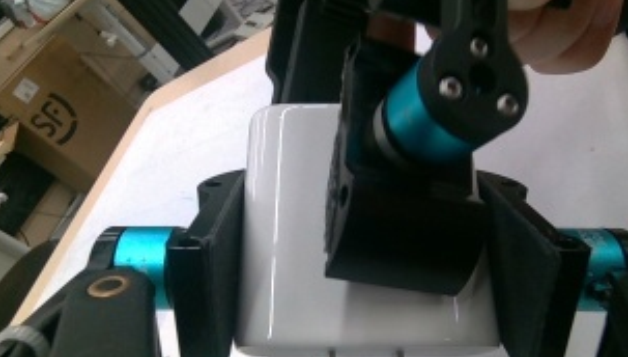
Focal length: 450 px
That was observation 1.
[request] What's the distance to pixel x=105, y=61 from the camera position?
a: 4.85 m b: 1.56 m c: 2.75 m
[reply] c
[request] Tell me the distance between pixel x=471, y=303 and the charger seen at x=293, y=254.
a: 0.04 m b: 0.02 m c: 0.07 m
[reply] a
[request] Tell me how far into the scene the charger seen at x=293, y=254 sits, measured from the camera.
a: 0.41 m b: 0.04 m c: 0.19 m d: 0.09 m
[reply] d
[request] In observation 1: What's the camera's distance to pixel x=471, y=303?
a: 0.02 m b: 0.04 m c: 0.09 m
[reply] c
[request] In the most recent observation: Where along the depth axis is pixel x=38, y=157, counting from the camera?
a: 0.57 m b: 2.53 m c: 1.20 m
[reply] b
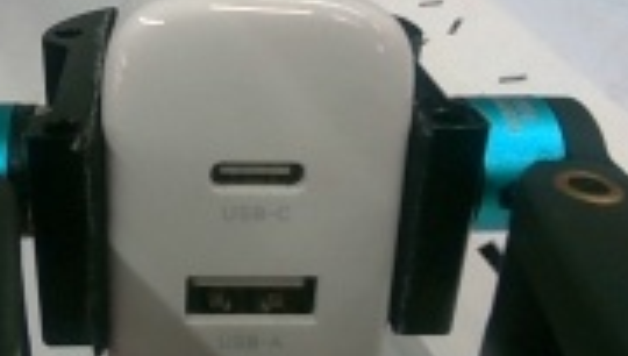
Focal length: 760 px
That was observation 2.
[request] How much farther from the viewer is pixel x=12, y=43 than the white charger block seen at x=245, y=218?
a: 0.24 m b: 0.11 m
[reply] a
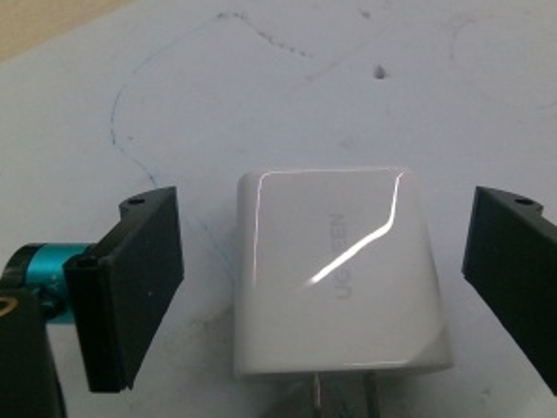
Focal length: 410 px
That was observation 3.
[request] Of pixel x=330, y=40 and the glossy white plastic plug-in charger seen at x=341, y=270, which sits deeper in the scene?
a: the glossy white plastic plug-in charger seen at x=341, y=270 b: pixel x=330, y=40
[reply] b
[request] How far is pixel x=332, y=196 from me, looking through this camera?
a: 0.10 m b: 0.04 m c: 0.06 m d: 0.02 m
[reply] a
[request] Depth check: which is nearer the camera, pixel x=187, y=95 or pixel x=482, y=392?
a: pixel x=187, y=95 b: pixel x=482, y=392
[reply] b
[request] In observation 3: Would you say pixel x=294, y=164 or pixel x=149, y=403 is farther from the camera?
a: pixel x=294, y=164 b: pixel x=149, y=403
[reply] a
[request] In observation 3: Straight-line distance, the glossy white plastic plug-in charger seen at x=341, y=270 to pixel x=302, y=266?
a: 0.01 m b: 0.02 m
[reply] a
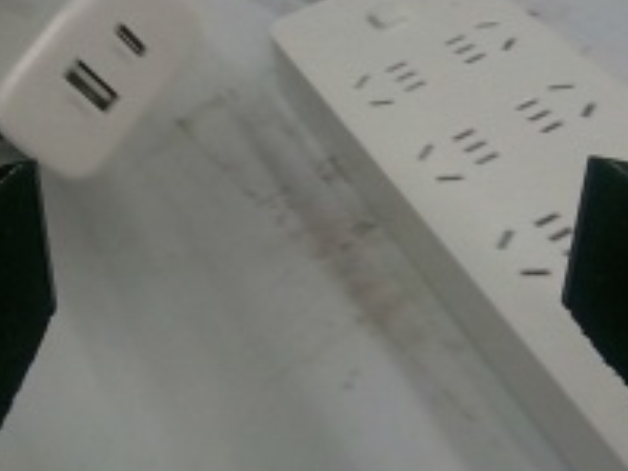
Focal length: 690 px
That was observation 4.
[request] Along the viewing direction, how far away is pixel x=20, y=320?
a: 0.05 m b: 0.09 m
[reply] b
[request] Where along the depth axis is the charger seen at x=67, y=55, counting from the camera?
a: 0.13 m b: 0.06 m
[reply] a
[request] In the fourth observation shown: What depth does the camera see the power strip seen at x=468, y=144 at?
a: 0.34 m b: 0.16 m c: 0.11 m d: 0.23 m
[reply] d
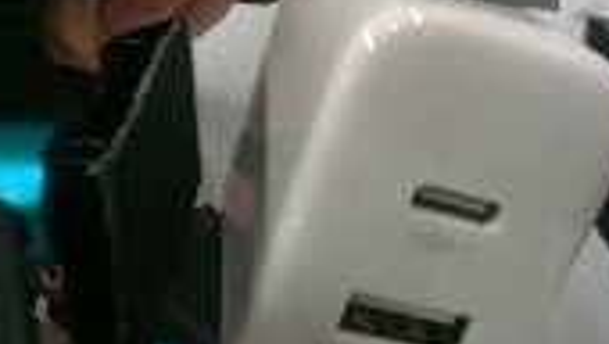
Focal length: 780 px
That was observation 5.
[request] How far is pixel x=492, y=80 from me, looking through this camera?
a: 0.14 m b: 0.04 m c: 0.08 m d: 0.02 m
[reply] c
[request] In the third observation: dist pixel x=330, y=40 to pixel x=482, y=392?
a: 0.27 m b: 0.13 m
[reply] b
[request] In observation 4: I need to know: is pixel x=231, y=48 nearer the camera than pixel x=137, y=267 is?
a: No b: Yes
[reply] a
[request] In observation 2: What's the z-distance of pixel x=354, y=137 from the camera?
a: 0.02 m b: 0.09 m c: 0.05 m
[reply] b
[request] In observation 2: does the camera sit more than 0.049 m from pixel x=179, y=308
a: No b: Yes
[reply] b
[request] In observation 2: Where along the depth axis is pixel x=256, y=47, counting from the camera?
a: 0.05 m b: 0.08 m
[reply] b
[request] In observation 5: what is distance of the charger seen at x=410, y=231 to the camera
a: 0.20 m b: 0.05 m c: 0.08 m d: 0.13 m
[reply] c
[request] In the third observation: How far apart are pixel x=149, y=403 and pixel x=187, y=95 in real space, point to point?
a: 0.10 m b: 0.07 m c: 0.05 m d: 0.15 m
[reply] a
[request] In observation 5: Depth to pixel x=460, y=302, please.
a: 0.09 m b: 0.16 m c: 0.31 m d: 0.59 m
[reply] a
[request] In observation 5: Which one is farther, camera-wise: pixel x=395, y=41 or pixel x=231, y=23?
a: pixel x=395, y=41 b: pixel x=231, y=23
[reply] b
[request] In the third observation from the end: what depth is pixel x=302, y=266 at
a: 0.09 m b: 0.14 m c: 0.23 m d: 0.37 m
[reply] a
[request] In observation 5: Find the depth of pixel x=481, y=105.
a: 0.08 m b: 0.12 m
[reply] a
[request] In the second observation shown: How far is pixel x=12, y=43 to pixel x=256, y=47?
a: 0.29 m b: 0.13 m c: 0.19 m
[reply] a
